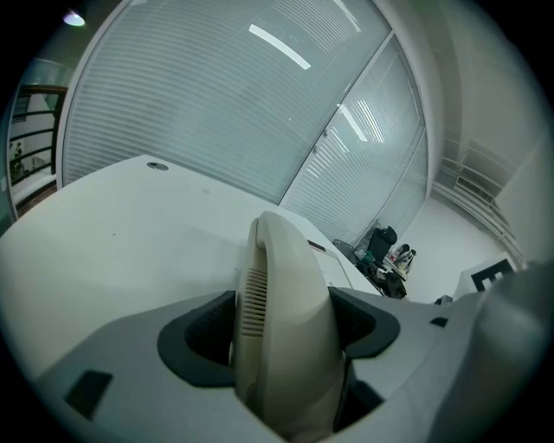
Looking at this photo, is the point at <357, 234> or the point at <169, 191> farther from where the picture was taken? The point at <357, 234>
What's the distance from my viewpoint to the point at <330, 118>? 19.1 in
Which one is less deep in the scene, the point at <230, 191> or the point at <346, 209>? The point at <230, 191>
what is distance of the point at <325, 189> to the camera 27.4 in
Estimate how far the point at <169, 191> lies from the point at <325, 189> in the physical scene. 27.2 in
